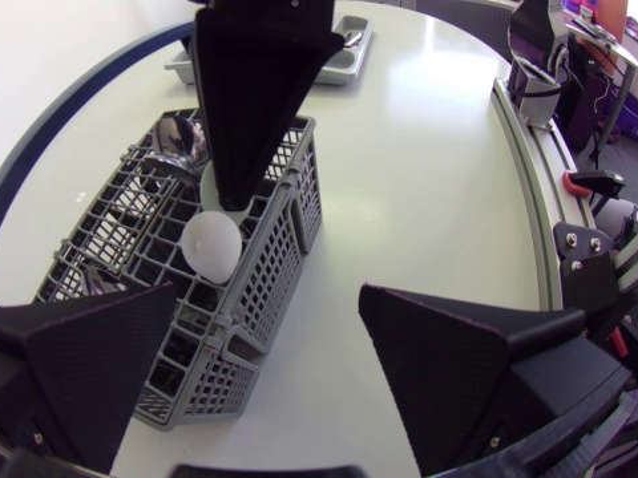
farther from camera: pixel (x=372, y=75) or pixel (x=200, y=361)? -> Pixel (x=372, y=75)
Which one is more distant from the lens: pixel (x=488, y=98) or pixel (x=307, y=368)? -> Pixel (x=488, y=98)
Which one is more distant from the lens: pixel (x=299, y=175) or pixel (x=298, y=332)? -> Pixel (x=298, y=332)
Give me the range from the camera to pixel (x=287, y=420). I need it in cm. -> 21 cm
